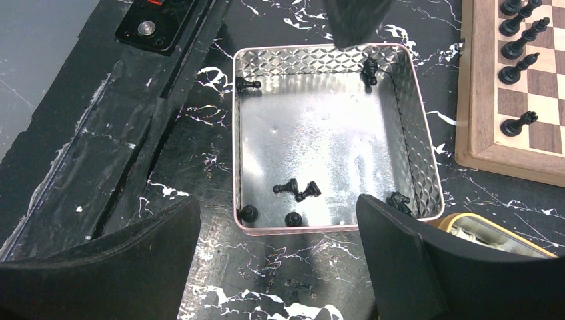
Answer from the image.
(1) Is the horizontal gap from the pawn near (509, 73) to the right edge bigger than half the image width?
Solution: no
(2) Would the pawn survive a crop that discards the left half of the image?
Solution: yes
